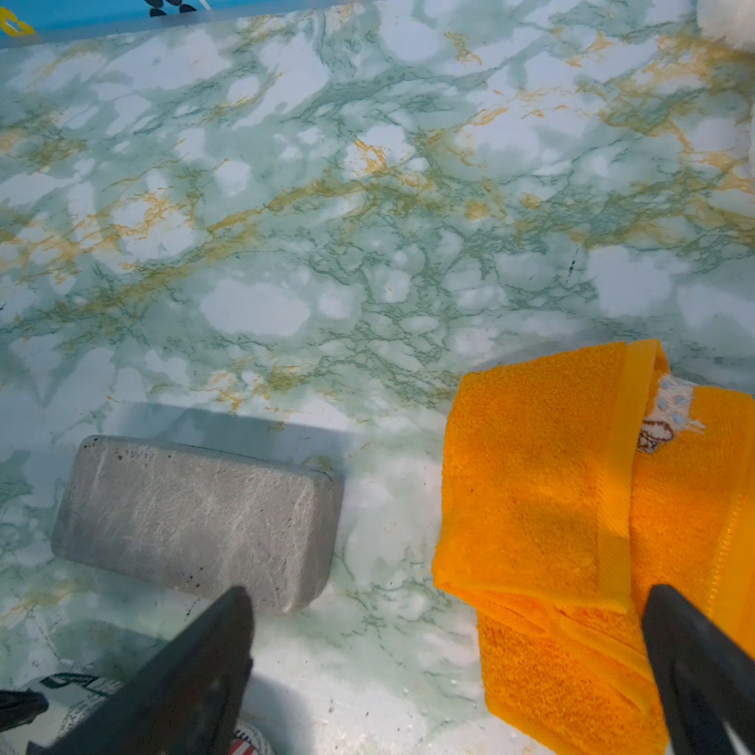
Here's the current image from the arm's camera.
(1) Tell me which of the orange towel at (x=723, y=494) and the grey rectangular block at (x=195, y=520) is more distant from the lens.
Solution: The grey rectangular block is deeper.
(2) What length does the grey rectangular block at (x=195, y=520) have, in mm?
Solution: close to 159 millimeters
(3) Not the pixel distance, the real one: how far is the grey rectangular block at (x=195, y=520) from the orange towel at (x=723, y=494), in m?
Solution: ~0.256 meters
